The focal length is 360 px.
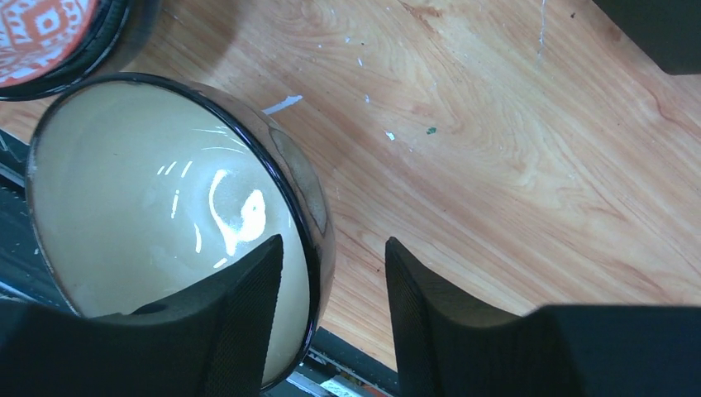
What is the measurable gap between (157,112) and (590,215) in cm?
25.9

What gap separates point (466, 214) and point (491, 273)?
0.159 feet

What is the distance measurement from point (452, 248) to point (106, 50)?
0.217 meters

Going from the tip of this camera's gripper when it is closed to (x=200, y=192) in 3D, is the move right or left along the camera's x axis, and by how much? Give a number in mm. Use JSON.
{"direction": "left", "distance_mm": 63}

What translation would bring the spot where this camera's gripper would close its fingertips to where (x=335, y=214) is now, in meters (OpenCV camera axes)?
(-0.002, -0.008, 0.084)

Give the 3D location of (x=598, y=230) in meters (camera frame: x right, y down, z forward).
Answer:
(0.170, 0.023, 0.238)

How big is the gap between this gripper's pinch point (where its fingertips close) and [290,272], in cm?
2.2

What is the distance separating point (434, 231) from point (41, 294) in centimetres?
27.5

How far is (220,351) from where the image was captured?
3.05 inches

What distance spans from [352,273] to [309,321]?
0.427 feet

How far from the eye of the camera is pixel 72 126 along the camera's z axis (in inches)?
5.05

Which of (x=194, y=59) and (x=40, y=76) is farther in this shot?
(x=194, y=59)

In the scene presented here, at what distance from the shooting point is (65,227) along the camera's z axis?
0.487 ft

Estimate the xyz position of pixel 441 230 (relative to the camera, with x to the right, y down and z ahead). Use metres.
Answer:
(0.062, 0.023, 0.237)

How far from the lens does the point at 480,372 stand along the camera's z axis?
0.165 feet

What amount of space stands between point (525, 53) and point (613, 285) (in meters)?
0.176

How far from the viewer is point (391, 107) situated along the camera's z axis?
0.702 ft

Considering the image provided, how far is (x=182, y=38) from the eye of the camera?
202 mm

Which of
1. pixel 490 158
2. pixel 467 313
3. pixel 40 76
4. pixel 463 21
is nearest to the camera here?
pixel 467 313

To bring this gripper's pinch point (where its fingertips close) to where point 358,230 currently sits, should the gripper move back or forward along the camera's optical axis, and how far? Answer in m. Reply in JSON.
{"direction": "forward", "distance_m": 0.088}

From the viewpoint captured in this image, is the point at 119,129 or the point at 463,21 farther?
the point at 463,21

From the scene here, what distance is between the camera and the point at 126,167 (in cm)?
14.8

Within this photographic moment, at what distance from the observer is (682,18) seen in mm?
154

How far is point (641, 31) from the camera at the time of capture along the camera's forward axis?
17.8 centimetres

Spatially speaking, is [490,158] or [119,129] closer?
[119,129]

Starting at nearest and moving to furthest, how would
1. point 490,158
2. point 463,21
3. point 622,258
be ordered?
point 463,21 → point 490,158 → point 622,258

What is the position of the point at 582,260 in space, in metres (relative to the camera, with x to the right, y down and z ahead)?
(0.163, 0.044, 0.244)
